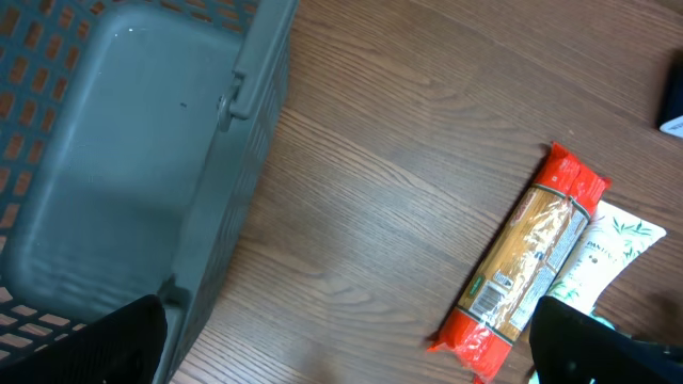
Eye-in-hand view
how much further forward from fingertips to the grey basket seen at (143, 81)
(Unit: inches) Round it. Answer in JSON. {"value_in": 14}
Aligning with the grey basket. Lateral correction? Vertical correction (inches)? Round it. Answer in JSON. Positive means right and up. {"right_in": -10, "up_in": 0}
